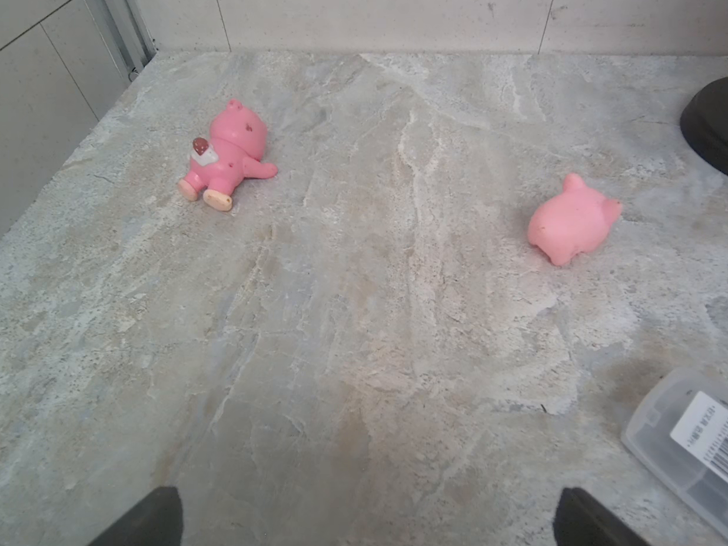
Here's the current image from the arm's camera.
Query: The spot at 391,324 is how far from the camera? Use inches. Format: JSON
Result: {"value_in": 7.4}
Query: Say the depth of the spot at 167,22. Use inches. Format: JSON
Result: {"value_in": 15.5}
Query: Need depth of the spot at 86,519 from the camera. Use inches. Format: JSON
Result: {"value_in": 5.8}
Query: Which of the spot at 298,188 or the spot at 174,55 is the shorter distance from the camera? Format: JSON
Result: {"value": "spot at 298,188"}
